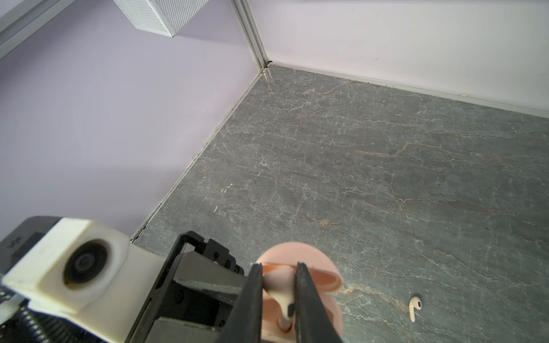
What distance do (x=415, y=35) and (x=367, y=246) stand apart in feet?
1.356

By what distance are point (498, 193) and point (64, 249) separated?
530 mm

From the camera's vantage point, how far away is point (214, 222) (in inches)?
18.64

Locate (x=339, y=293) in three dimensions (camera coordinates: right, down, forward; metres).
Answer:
(0.110, 0.204, 0.333)

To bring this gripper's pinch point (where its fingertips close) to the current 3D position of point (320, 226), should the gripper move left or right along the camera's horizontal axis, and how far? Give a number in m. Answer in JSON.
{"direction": "right", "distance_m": 0.091}

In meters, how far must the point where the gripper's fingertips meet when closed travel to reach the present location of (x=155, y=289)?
0.098

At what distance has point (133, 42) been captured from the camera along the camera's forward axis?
421 mm

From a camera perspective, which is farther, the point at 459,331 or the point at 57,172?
the point at 57,172

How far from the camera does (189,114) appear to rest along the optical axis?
0.567 metres

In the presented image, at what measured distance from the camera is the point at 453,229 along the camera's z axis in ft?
1.061

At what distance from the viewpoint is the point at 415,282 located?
30.9cm

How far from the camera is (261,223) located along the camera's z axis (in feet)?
1.422

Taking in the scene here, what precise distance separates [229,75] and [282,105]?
0.216 metres

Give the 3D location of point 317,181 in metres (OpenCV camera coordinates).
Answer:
(0.095, 0.030, 0.437)

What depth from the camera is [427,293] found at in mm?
299

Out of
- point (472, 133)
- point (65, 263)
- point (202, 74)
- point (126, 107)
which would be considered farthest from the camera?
point (202, 74)

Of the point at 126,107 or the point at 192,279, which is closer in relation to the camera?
the point at 192,279

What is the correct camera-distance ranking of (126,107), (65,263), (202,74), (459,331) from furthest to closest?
(202,74)
(126,107)
(459,331)
(65,263)

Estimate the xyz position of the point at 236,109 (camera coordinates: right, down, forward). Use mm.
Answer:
(-131, -179, 638)

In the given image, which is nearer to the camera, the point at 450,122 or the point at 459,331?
the point at 459,331

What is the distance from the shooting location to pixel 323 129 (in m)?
0.494

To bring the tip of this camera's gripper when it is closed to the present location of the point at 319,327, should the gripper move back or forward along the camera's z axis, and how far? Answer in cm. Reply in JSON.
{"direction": "back", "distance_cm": 3.5}

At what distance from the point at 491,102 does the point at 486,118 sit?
4.2 centimetres

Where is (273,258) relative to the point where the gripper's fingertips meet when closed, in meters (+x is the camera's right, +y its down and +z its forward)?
(-0.002, -0.007, 0.002)

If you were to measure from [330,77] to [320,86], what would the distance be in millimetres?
41

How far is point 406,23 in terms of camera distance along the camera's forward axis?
394 millimetres

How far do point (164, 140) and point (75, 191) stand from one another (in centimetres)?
20.9
